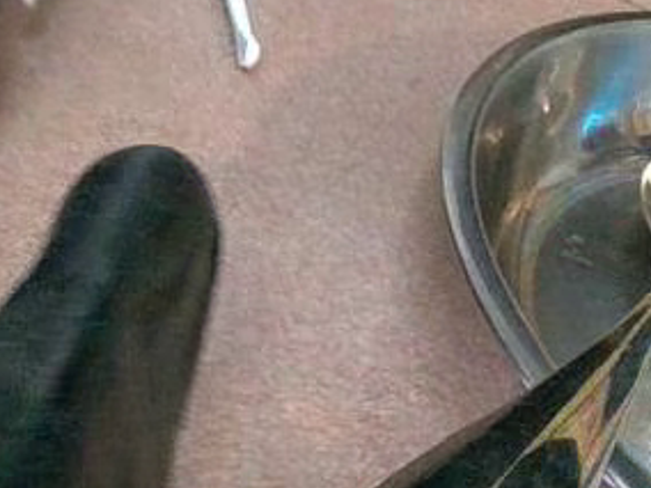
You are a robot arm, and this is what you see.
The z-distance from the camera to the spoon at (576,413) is four inches.
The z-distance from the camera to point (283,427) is six inches.
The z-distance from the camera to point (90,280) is three inches.
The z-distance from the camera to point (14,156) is seven inches.
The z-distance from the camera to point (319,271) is seven inches.
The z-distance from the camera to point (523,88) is seven inches.
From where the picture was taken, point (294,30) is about nine inches away.
